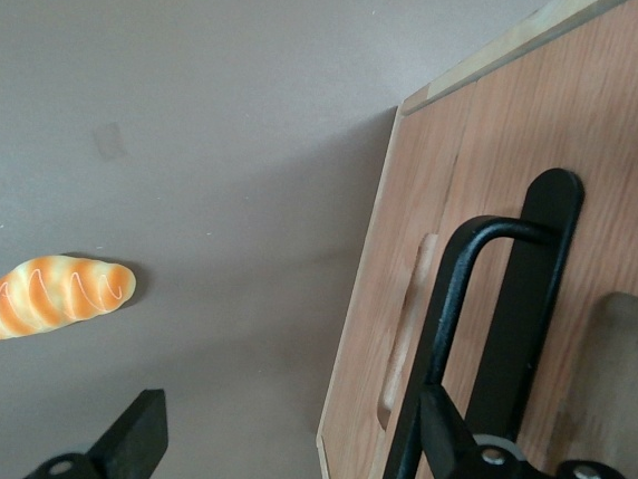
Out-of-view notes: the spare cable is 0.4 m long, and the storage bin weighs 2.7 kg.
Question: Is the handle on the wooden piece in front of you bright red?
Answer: No, the handle on the wooden piece is black.

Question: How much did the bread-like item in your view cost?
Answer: Can't tell from the photo.

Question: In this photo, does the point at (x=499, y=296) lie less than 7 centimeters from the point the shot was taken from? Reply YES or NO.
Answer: NO

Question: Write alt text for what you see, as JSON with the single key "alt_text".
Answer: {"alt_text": "A wooden piece with a black handle beside a bread-like item on a grey surface, with black gripper fingers at the bottom edge."}

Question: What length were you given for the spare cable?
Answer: 0.4 m

